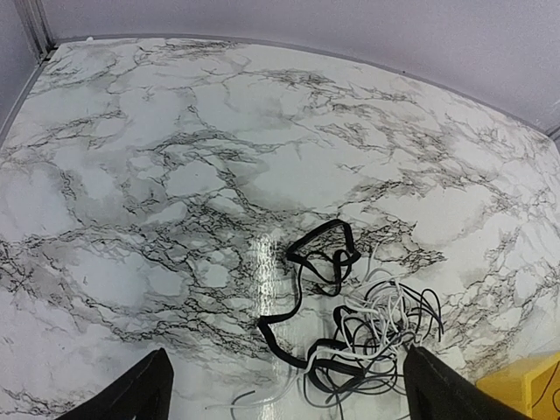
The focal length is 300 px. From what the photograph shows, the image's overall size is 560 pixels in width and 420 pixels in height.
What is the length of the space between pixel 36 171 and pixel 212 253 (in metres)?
0.225

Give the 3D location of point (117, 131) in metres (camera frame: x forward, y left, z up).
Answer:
(0.283, 0.186, 0.093)

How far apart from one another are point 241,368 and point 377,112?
0.353m

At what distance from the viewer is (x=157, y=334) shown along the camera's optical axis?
0.217 meters

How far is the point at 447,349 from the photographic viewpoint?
264mm

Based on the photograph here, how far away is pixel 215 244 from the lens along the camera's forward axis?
0.853 feet

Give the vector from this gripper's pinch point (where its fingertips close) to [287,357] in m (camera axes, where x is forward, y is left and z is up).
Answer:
(0.136, -0.001, -0.066)

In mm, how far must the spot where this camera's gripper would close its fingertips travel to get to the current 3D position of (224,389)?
157

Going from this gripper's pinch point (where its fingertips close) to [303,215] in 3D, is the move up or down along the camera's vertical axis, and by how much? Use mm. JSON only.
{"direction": "up", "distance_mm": 53}

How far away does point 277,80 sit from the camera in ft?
1.190

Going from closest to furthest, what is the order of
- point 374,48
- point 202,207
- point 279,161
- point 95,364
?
point 95,364 < point 202,207 < point 279,161 < point 374,48

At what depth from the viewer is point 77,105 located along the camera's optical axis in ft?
0.935

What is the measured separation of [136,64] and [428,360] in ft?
1.413

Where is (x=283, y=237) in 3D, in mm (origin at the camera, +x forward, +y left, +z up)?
(277, 2, -20)

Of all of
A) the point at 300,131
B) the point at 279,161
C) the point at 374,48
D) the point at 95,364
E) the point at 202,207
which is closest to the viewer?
the point at 95,364

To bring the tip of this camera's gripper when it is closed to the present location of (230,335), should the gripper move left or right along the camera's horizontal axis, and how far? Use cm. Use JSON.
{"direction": "left", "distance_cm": 4.7}

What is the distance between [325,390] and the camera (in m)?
0.223

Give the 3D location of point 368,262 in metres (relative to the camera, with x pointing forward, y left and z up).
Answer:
(0.285, -0.083, -0.046)

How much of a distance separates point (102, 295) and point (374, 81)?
45.0 centimetres

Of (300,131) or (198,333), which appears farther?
(300,131)

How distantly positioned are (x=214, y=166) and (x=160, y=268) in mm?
115

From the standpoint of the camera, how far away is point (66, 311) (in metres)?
0.203

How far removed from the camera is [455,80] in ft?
1.548

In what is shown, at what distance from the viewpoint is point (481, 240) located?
1.098 ft

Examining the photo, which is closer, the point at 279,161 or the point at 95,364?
the point at 95,364

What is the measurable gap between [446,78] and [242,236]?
1.623 feet

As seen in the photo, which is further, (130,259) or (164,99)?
(164,99)
